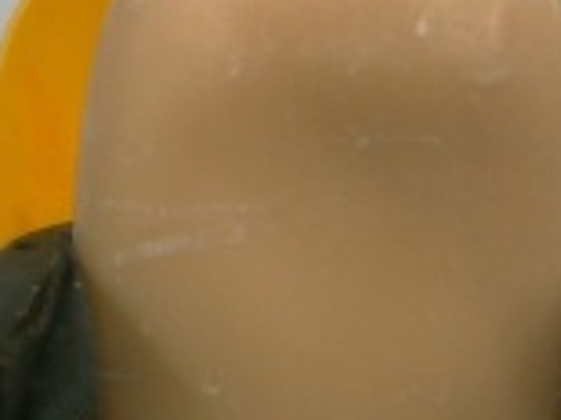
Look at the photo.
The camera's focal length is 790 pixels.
Where along the depth axis is the spot at (12,85), counting from the camera (meters)? Format: JSON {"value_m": 0.138}
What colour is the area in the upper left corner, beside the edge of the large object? It is a bright orange-yellow.
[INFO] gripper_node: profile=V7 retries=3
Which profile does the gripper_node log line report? The log line reports profile V7.
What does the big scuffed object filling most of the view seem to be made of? It seems to be made of smooth, hard plastic, though the blur makes it difficult to be certain.
is the spot located at (41,117) behind the spot at (465,52) depth-wise
Format: JSON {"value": true}
Please report the distance between the lens and the smooth tan rounded block located at (331,280). (Unit: meters) Format: JSON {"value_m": 0.077}
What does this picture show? It is a blurry close-up of a large, smooth tan surface with pale scratches, with a bright orange-yellow area at the upper left and a dark object at the lower left.
Please give distance of the smooth tan rounded block located at (331,280) from the spot at (247,291). (Unit: meters) Format: JSON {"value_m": 0.008}
